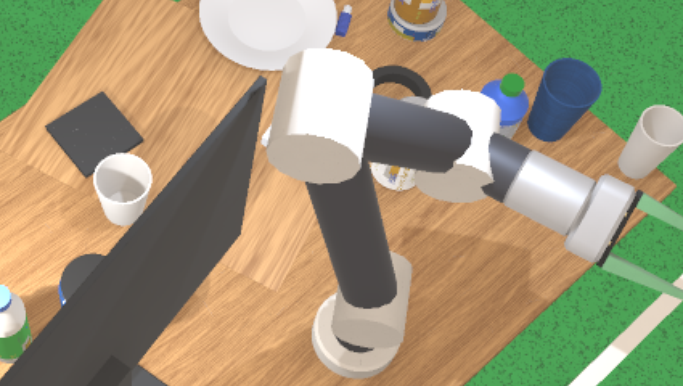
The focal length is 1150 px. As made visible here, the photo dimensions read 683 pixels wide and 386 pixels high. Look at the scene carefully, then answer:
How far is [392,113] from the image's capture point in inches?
43.21

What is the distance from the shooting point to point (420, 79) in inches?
66.01

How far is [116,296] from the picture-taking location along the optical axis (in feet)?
3.435

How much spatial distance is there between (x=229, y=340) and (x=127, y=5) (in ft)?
1.798

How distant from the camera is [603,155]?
1.692 m

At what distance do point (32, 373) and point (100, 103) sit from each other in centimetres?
70.6

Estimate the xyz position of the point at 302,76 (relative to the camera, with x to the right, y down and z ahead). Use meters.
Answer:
(-0.034, -0.104, 1.027)

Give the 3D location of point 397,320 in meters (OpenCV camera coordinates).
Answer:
(0.064, 0.148, 1.342)

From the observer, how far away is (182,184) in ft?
3.375

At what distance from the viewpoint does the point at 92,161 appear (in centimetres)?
155.1

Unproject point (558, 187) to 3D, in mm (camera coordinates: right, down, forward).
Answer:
(223, -6, 1220)

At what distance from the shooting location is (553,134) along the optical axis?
1.664 meters

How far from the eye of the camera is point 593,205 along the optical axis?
122.0cm

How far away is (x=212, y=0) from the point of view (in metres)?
1.702
